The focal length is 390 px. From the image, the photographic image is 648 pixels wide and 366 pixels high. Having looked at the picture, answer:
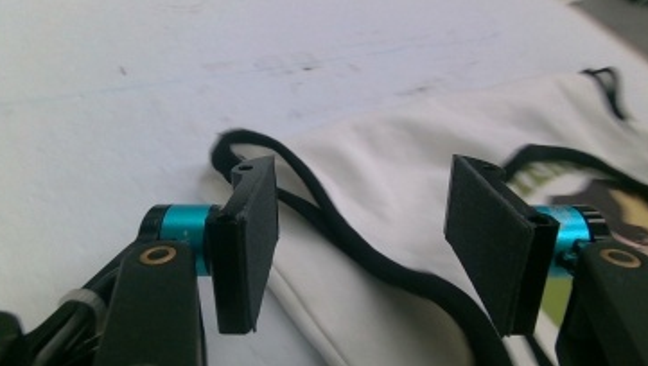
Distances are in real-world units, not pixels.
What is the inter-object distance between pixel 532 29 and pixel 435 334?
362mm

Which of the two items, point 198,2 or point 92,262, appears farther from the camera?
point 198,2

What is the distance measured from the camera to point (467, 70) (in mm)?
284

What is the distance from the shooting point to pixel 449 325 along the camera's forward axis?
5.84 inches

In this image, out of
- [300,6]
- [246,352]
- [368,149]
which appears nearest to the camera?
[246,352]

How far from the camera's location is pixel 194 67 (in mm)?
196

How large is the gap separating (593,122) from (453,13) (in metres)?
0.149

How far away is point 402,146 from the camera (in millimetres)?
206

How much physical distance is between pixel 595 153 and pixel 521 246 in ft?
0.760

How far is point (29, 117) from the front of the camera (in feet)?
0.492

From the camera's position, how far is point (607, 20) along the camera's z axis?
2818 mm

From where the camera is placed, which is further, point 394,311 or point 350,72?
point 350,72

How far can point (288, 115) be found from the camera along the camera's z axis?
0.194m

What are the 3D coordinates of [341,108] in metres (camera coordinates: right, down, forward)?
(0.010, -0.040, 0.211)

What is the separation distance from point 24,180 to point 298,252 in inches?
3.88

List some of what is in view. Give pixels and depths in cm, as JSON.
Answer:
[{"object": "black strap", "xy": [343, 228], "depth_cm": 15.8}]

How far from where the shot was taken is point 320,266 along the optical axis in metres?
0.148

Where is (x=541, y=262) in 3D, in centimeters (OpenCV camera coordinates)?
(4.3, 1.6, 7.6)
